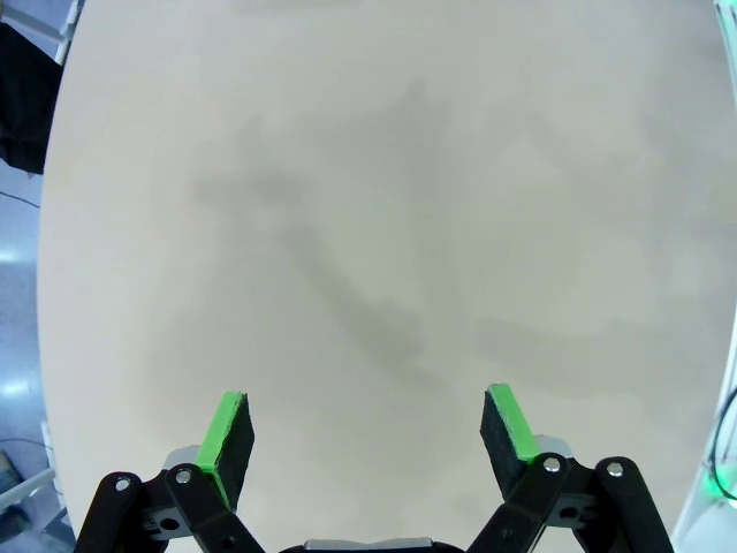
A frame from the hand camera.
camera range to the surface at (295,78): 263 mm
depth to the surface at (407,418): 267 mm
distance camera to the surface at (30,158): 828 mm
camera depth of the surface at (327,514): 280 mm
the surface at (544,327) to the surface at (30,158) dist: 1231 mm
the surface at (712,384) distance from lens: 230 mm
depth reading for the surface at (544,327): 250 mm
